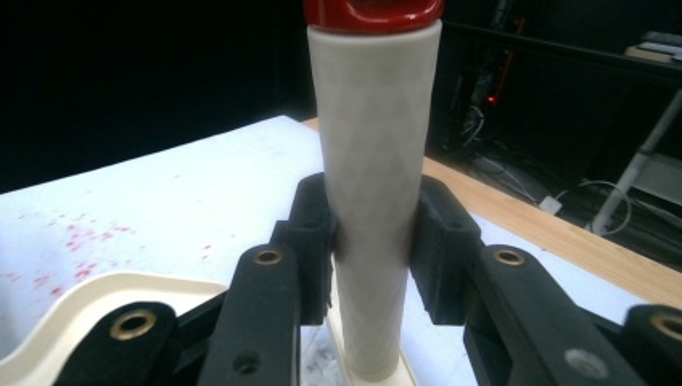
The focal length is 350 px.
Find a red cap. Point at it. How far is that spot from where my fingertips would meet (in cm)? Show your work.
Where the fingertips would meet: pixel (368, 213), depth ≈ 11.2 cm
Red cap: pixel (346, 16), depth ≈ 5.9 cm
Ahead = object depth − fingertip depth = 5.9 − 11.2 = -5.3 cm
Right of the fingertips ≈ -0.8 cm
Down from the fingertips ≈ -3.6 cm
Straight-line distance = √(ahead² + right² + down²) = √((-5.3)² + (-0.8)² + (-3.6)²) = 6.5 cm
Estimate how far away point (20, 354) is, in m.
0.201
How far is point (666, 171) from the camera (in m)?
1.200
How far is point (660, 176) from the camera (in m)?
1.216
